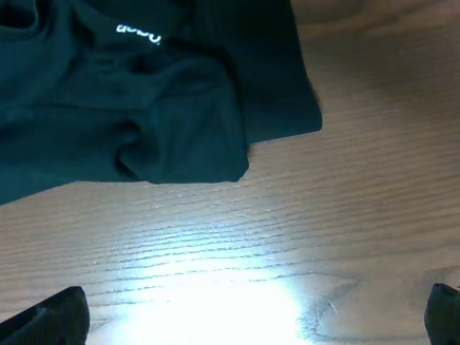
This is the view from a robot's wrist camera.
How far is the small white logo displaced sideways from the gripper fingers? Tell me briefly. Probably 3.5 inches to the left.
Along the gripper's pointing direction, would the fabric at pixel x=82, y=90 lie beyond a 10 inches advance? Write 1 for yes and 0 for no. 0
Given the gripper's current pointing direction, how far ahead of the fingertips is the small white logo? Answer in a sentence. It's 7.0 inches.
Say the move that gets the fingers lined up with the fabric. Answer in a sentence. 4.7 inches to the left and 1.4 inches up should do it.
According to the camera on the gripper, do we move up or down to point at the small white logo? Answer in a sentence. It has to go up to point at the small white logo.
